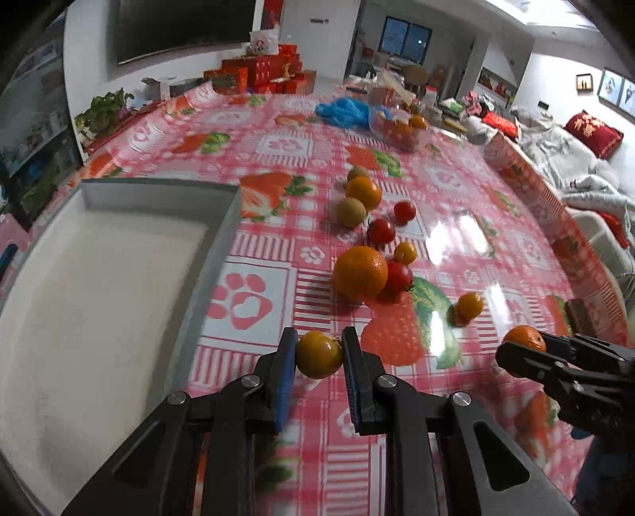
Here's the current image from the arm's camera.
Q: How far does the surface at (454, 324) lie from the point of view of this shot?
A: roughly 0.175 m
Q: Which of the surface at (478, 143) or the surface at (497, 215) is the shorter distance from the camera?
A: the surface at (497, 215)
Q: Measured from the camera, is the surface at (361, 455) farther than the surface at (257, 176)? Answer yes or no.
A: no
